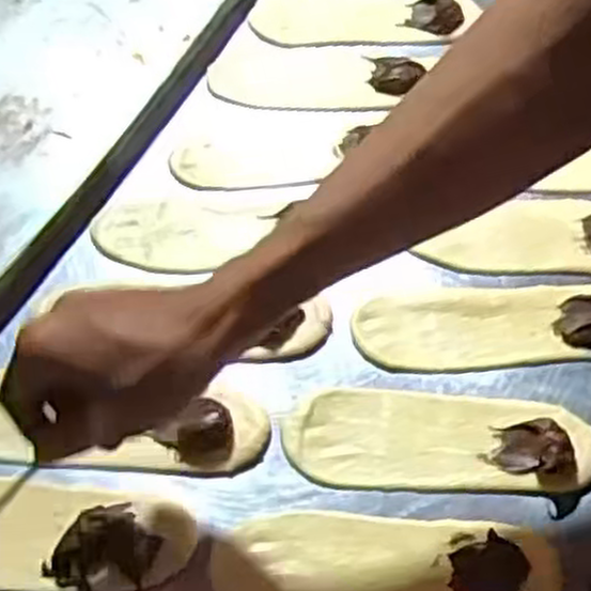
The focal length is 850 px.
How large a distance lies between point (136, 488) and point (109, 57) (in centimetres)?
38.0

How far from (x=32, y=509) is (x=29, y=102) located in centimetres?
34.3

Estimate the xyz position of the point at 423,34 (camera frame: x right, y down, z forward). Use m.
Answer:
(0.113, -0.230, 0.730)

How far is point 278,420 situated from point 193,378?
166 mm

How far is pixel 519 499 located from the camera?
0.54 metres

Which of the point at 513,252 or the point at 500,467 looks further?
the point at 513,252

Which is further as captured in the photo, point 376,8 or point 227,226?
point 376,8

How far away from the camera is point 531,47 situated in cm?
36.1

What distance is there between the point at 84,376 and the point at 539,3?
0.905 ft

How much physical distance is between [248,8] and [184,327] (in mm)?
437

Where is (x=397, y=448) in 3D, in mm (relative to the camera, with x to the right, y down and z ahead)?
(67, 100, 562)

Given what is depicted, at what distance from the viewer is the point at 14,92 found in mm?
729

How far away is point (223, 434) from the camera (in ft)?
1.83

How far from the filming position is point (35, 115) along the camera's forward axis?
72.2cm

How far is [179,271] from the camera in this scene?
64.2 centimetres

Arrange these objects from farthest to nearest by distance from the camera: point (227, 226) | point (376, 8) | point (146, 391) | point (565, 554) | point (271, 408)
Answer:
point (376, 8)
point (227, 226)
point (271, 408)
point (565, 554)
point (146, 391)

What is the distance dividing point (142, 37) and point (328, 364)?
1.164 feet

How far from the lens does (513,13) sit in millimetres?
368

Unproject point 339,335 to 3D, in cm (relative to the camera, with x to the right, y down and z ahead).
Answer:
(3.1, 2.8, 60.3)

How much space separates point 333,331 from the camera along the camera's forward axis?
605 mm

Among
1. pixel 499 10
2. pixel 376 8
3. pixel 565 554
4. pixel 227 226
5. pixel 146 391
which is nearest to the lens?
pixel 499 10

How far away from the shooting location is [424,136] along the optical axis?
0.38 metres

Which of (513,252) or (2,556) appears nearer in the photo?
(2,556)
